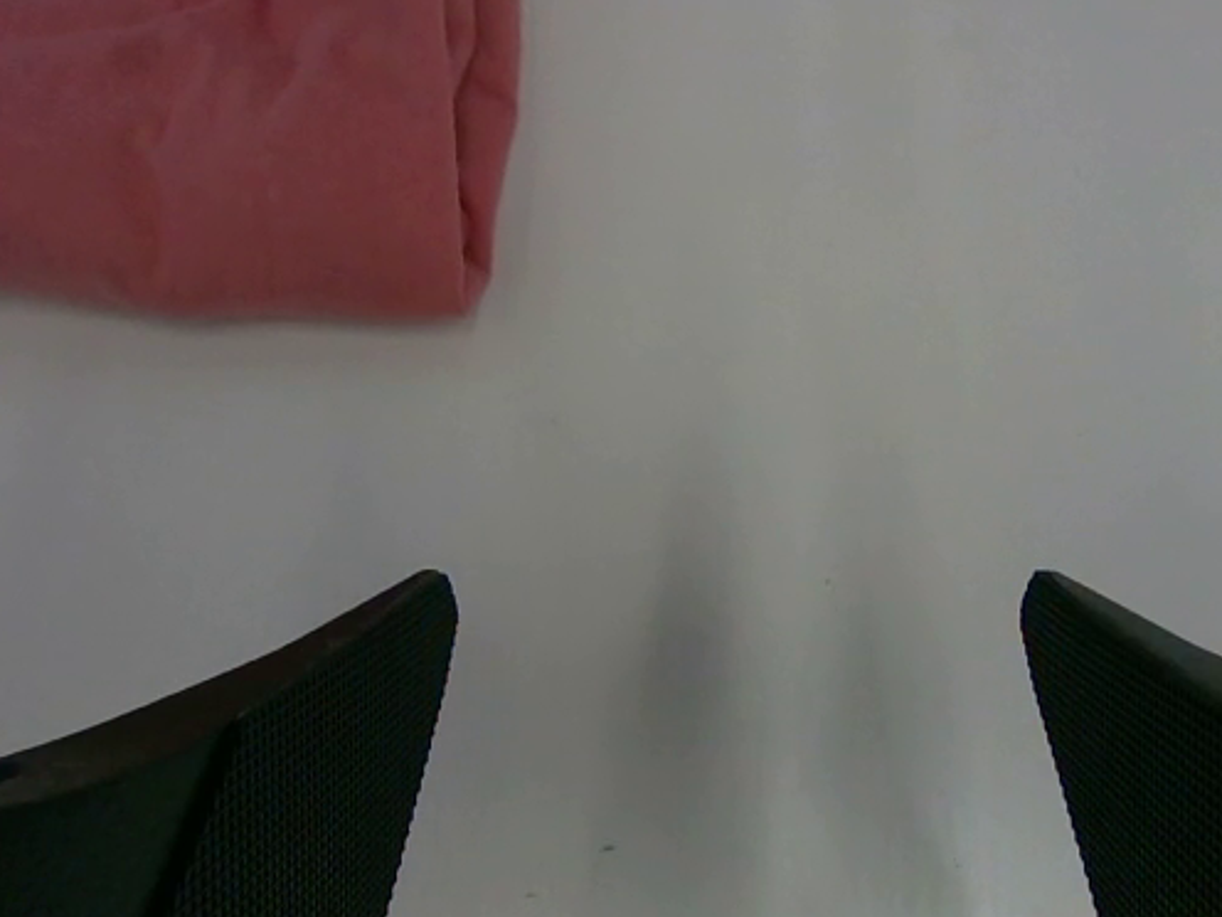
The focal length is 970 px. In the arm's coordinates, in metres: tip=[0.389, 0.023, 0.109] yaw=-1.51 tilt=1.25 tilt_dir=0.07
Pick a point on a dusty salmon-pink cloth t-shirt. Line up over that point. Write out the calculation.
Dusty salmon-pink cloth t-shirt: at (215, 112)
Going straight down, the gripper lands at: (744, 704)
Error right in the image: about -0.133 m
Error up in the image: about 0.137 m
Image right, in the arm's axes = (cos(yaw), sin(yaw)) = (cos(-1.51), sin(-1.51)) = (0.061, -0.998)
Image up, in the arm's axes = (-sin(yaw), cos(yaw)) = (0.998, 0.061)
Move = error right * image right + error up * image up = -0.133 * (0.061, -0.998) + 0.137 * (0.998, 0.061) = (0.129, 0.141) m
New position = tip + move = (0.389, 0.023) + (0.129, 0.141) = (0.518, 0.164) m
Distance to move = sqrt(0.129^2 + 0.141^2) = 0.191 m
Lined up to begin with (within 0.02 m)? 0.191 >= 0.02, so no
